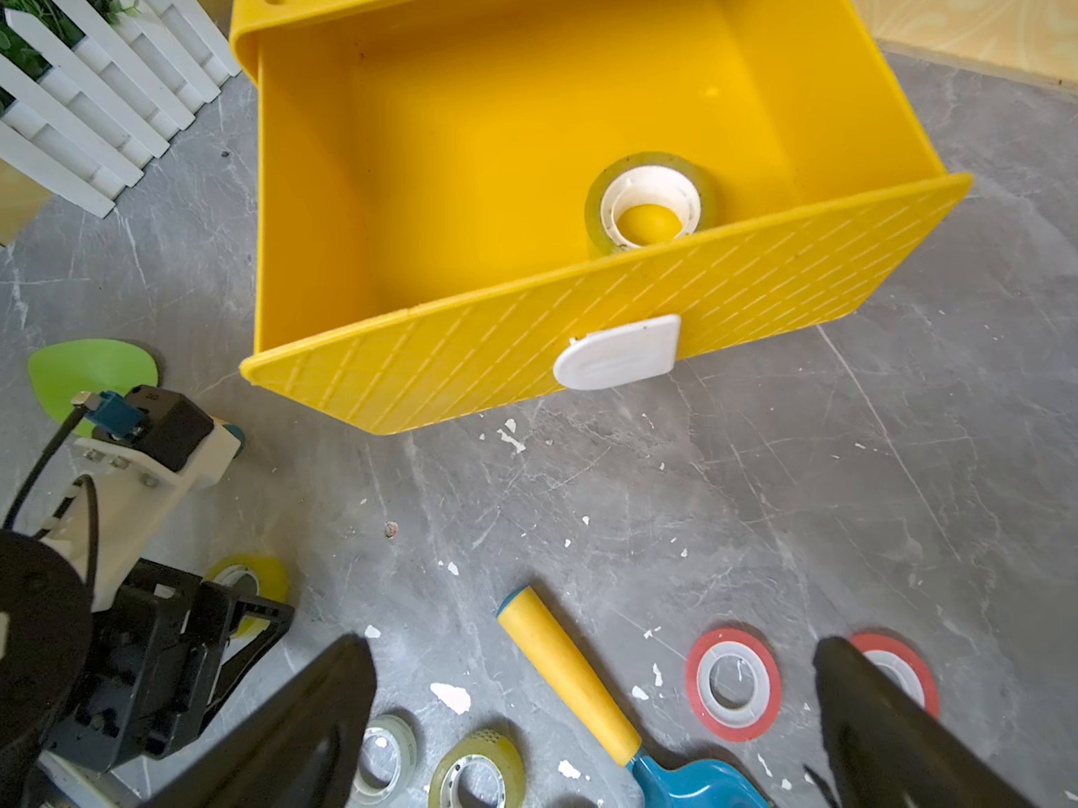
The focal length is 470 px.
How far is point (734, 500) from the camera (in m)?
0.298
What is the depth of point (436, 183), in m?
0.198
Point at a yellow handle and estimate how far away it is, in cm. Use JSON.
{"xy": [529, 621], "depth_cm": 26.4}
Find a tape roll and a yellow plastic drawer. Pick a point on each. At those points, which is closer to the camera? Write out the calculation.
Tape roll: pixel (742, 723), depth ≈ 25.5 cm
Yellow plastic drawer: pixel (376, 344), depth ≈ 11.5 cm
Depths: 11.5 < 25.5
Closer: yellow plastic drawer
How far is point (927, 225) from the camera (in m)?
0.124
